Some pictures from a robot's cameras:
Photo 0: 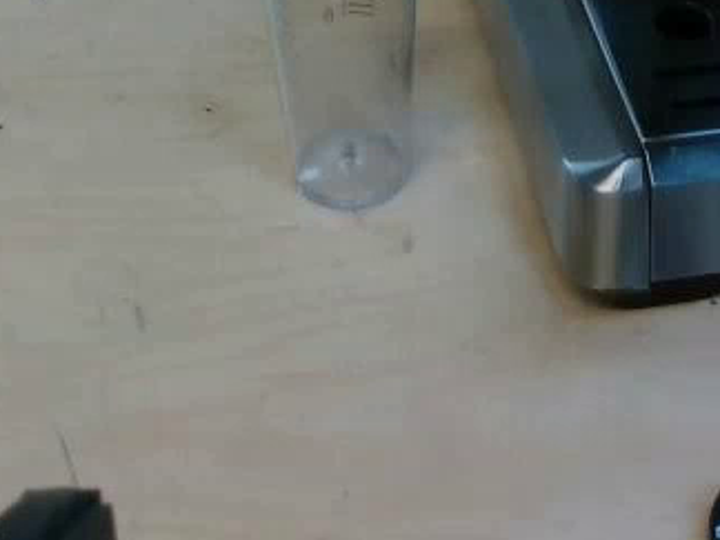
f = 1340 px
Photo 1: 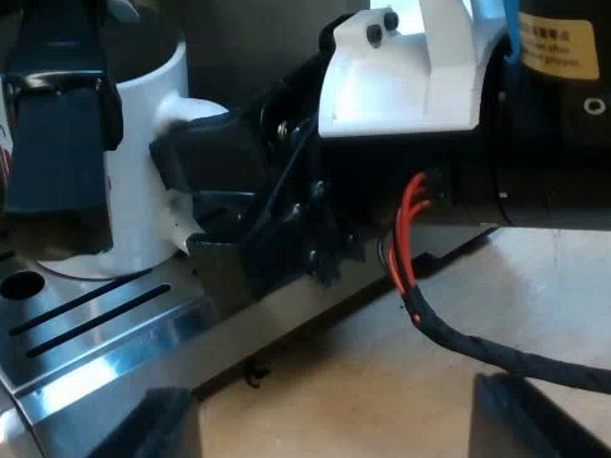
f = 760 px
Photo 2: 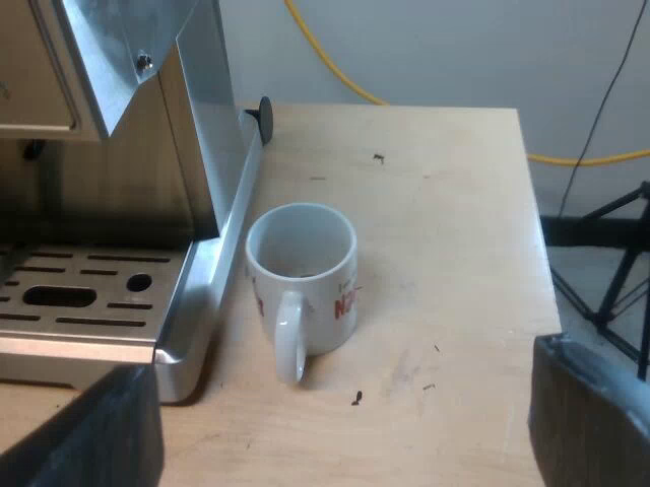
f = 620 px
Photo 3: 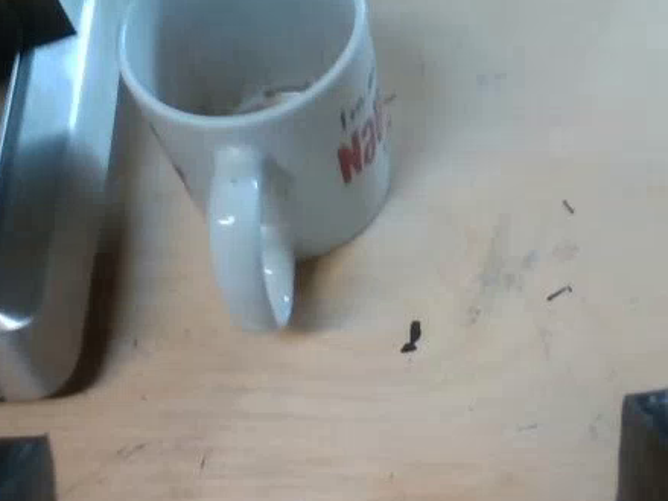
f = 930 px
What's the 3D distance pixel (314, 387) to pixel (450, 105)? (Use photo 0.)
134 millimetres
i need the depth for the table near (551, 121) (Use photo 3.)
379 millimetres
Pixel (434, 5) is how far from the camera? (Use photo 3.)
418 millimetres
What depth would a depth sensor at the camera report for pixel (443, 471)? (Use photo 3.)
315 millimetres
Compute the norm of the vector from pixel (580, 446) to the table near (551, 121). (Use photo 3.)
136 millimetres
